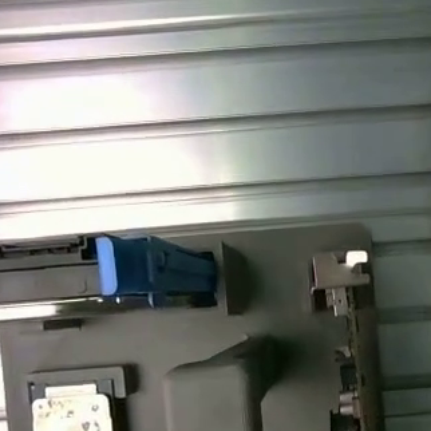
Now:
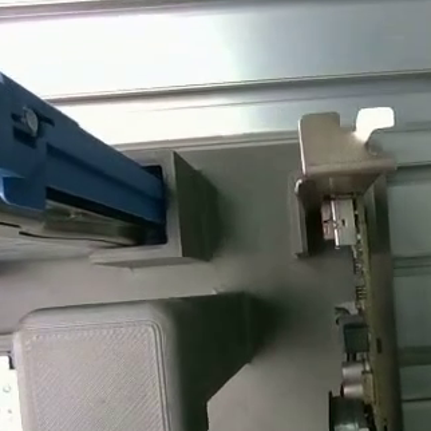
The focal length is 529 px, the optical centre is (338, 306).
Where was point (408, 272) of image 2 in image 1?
[390, 320]
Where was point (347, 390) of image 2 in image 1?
[342, 409]
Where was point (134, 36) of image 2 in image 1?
[186, 147]
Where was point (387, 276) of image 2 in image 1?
[372, 324]
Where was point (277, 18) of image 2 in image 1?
[292, 133]
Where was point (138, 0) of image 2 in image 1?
[189, 121]
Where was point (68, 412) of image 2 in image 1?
[193, 424]
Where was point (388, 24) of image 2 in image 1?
[373, 138]
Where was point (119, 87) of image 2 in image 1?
[175, 184]
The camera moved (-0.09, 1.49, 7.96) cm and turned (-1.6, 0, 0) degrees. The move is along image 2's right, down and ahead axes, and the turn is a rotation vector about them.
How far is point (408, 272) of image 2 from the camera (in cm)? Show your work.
Same point in image 1: (390, 320)
Lens distortion: small
With the camera's turn undone = (390, 320) rotated by (1.6, 0, 0) degrees = (390, 305)
Parallax in y = 305 - 272 = 33 px
Pixels from centre = 305 - 306 = -1 px
Depth = (focal length × move down - pixels from centre × move ahead) / parallax = (529 × 1.49 - (-1) × 7.96) / 33 = (788.21 - (-7.96)) / 33 = 796.17 / 33 = 24.1 cm
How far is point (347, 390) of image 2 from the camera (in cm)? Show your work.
Same point in image 1: (342, 409)
Lens distortion: small
With the camera's turn undone = (342, 409) rotated by (1.6, 0, 0) degrees = (342, 394)
Parallax in x = 342 - 347 = -5 px, too small to triangulate
Estimated depth ≈ 16.1 cm
